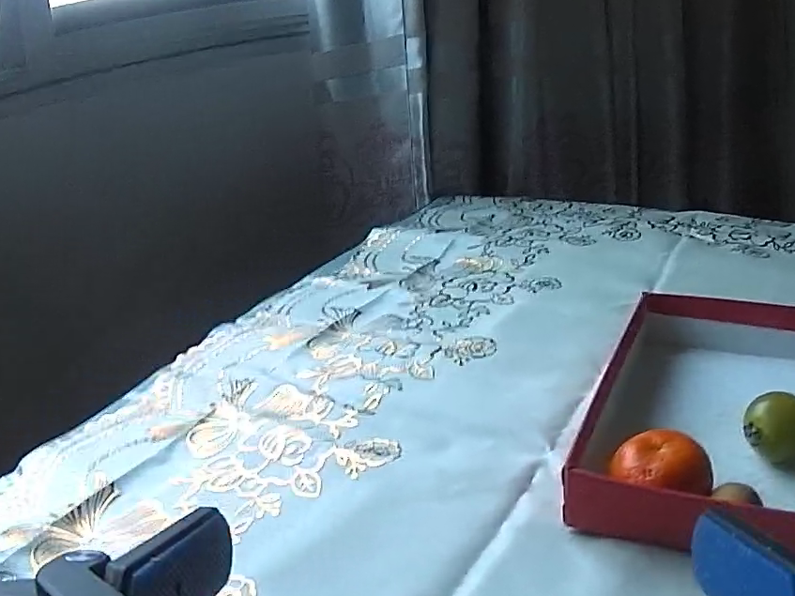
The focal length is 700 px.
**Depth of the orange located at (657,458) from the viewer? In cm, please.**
28.6 cm.

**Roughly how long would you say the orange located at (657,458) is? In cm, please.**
Best guess, 4.2 cm.

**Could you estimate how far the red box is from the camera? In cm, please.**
The red box sits about 41.4 cm away.

